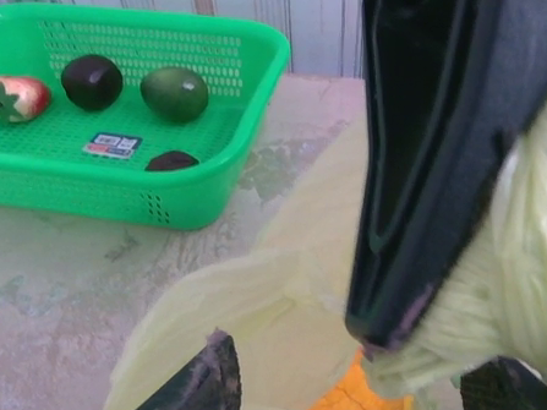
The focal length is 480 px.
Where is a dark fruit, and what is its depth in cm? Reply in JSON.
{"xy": [91, 76], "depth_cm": 52.4}
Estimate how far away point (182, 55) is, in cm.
54.8
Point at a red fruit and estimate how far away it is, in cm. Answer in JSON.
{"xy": [15, 100], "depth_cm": 50.8}
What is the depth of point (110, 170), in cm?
35.4
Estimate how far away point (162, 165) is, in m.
0.42
